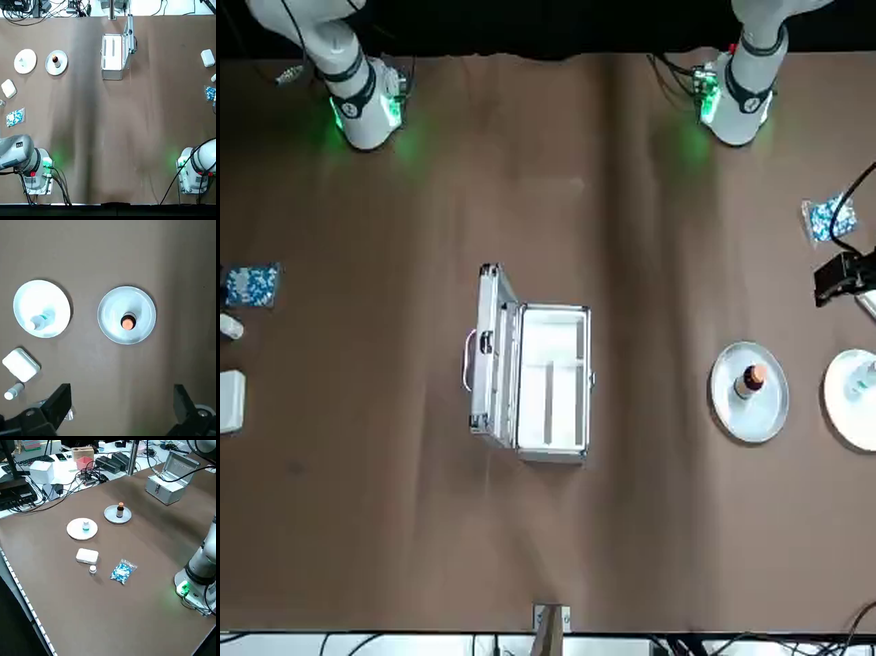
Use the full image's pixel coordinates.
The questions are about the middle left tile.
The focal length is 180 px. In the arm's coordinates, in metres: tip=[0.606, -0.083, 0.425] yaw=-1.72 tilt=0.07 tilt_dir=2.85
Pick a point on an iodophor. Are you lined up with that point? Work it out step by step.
Iodophor: pixel (128, 322)
Going straight down, the gripper lands at: (132, 325)
Error right in the picture ≈ -0.012 m
Error up in the picture ≈ 0.009 m
Picture right, in the arm's axes = (cos(yaw), sin(yaw)) = (cos(-1.72), sin(-1.72)) = (-0.149, -0.989)
Picture up, in the arm's axes = (-sin(yaw), cos(yaw)) = (0.989, -0.149)
Move = error right × picture right + error up × picture up = -0.012 × (-0.149, -0.989) + 0.009 × (0.989, -0.149) = (0.011, 0.011) m
Target = tip + move = (0.606, -0.083) + (0.011, 0.011) = (0.617, -0.072) m
Length of the move = √(0.011² + 0.011²) = 0.016 m
Lined up (within 0.02 m)? 0.016 < 0.02, so yes
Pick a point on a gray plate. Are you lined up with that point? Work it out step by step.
Gray plate: pixel (143, 305)
Going straight down, the gripper lands at: (132, 325)
Error right in the picture ≈ 0.029 m
Error up in the picture ≈ 0.048 m
Picture right, in the arm's axes = (cos(yaw), sin(yaw)) = (cos(-1.72), sin(-1.72)) = (-0.149, -0.989)
Picture up, in the arm's axes = (-sin(yaw), cos(yaw)) = (0.989, -0.149)
Move = error right × picture right + error up × picture up = 0.029 × (-0.149, -0.989) + 0.048 × (0.989, -0.149) = (0.043, -0.036) m
Target = tip + move = (0.606, -0.083) + (0.043, -0.036) = (0.649, -0.119) m
Length of the move = √(0.043² + (-0.036)²) = 0.056 m
Lined up (within 0.02 m)? 0.056 ≥ 0.02, so no
